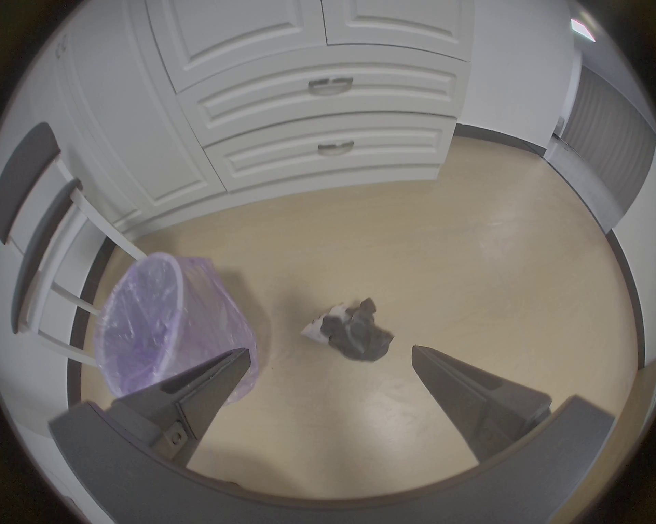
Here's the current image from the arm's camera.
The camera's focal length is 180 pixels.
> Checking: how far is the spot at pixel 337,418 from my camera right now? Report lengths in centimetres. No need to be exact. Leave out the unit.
27
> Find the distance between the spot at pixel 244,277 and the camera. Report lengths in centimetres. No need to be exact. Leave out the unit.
46
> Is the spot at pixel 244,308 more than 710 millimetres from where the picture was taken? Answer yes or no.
No.
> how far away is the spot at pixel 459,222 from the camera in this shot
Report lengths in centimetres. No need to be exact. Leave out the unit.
49
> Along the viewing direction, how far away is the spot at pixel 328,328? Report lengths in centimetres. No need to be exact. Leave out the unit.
22
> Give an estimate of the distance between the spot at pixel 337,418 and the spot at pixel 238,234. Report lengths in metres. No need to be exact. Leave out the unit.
0.58
